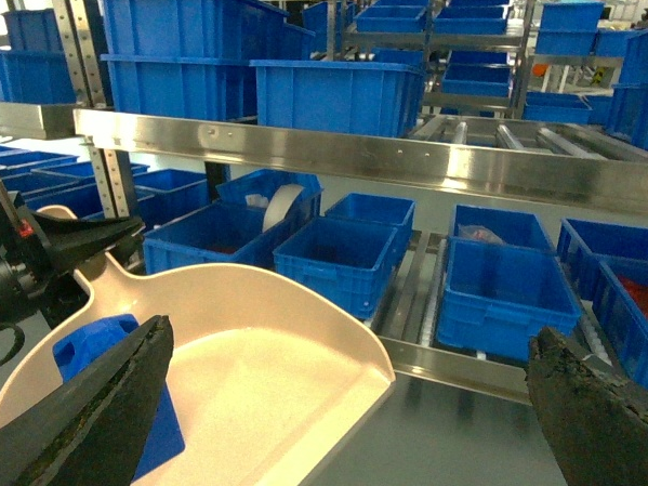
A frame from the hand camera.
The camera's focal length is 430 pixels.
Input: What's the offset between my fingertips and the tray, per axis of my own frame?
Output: Left 1.6 inches, down 6.9 inches and forward 4.2 inches.
